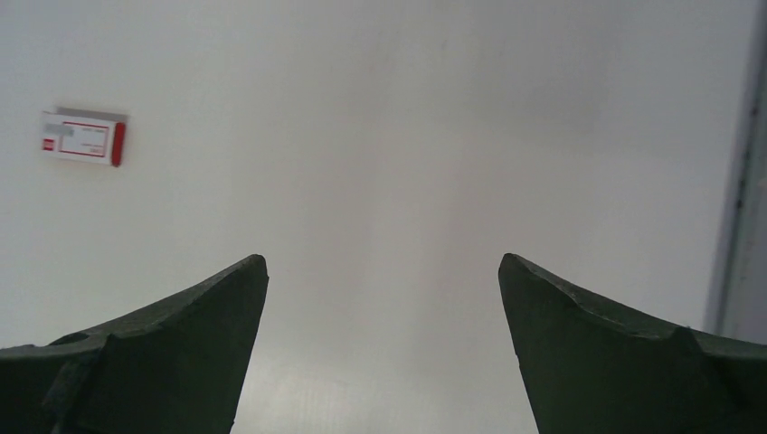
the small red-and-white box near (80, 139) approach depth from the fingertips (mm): 188
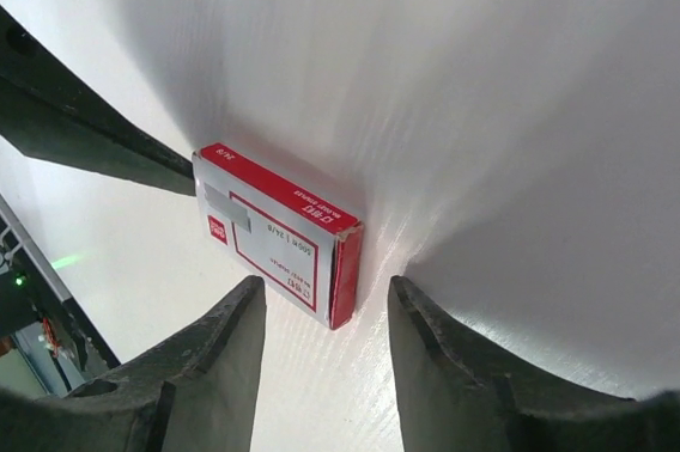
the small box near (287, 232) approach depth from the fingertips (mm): 18
